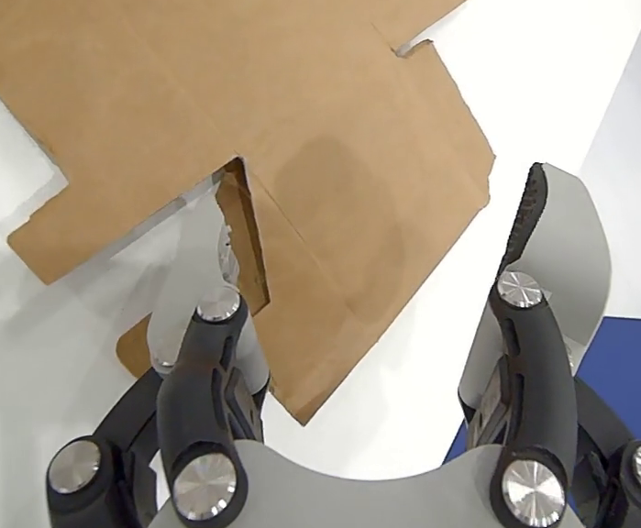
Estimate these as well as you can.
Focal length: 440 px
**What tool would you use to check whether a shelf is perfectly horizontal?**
A spirit level

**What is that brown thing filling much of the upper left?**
A flattened piece of cardboard

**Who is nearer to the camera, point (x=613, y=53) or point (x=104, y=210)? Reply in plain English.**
Between point (x=613, y=53) and point (x=104, y=210), the one more in the foreground is point (x=104, y=210).

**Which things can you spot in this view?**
I can see a robot gripper with two fingers, a piece of brown cardboard, a white surface and a blue area.

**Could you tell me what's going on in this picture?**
A two-fingered gripper is held open over a white surface, with its left finger at a cut-out in a piece of brown cardboard.

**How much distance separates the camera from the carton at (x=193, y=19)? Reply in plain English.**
Relative to the camera, the carton at (x=193, y=19) sits at a depth of 0.151 meters.

